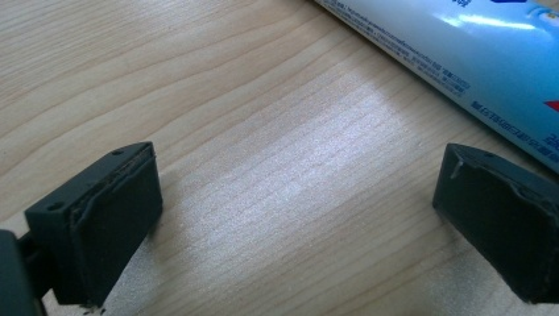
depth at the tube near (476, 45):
0.093m
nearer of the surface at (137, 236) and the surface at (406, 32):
the surface at (137, 236)
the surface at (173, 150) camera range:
0.104m
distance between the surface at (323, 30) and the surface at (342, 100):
0.038m
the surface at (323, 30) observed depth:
0.129m
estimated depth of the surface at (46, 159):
0.102m
